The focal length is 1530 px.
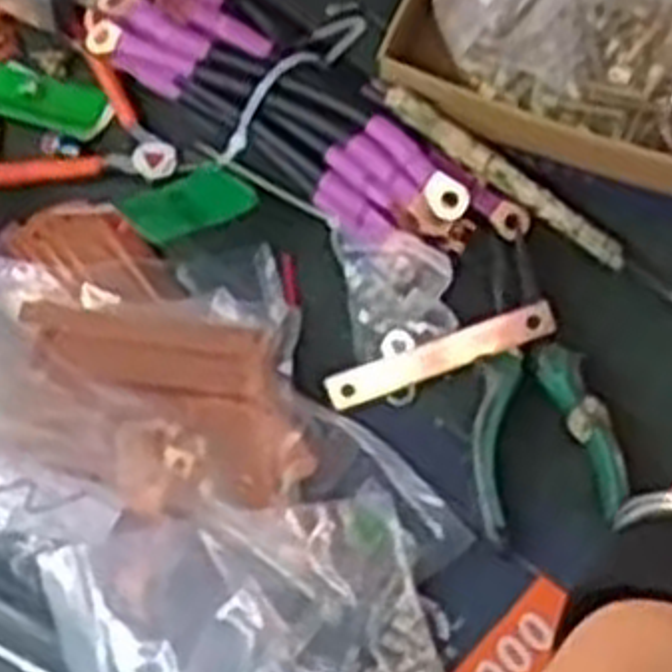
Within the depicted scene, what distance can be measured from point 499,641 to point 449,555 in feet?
0.13

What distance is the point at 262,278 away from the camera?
2.289ft

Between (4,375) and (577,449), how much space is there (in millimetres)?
239

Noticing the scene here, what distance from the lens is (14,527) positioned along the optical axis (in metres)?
0.57

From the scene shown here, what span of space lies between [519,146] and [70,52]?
0.730 feet

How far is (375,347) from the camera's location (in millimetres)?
669

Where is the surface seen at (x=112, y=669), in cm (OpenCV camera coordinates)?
(-8.3, 12.5, 57.3)

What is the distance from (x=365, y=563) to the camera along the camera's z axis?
24.47 inches

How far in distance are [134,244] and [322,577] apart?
7.17 inches

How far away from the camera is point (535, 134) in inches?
27.38

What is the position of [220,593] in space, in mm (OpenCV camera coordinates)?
(-44, 98, 581)

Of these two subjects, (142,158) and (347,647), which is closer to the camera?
(347,647)

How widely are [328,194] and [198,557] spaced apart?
0.19 metres

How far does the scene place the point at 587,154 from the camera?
694 mm

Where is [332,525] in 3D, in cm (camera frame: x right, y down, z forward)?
(-0.2, 7.7, 61.5)

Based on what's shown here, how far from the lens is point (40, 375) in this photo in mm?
621

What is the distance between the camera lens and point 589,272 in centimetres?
69.3

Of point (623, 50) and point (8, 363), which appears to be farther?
point (623, 50)

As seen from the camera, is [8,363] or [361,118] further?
[361,118]

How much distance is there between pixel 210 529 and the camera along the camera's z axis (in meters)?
0.59

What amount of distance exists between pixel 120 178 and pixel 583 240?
0.22 metres
